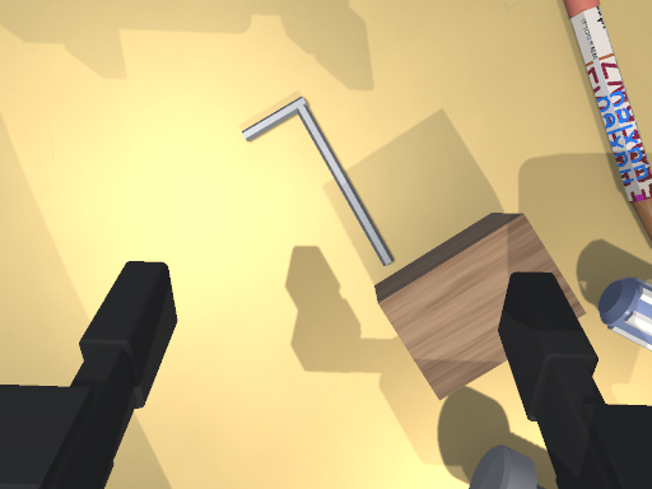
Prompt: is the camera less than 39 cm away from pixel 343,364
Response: Yes.

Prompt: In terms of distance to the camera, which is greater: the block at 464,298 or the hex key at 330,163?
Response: The hex key.

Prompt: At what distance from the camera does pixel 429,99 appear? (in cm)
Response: 21.3 cm.

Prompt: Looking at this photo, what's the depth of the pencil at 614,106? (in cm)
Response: 20.0 cm.

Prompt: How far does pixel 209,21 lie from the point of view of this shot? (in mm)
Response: 216 mm.

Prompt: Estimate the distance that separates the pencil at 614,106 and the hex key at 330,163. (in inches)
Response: 4.1 in.

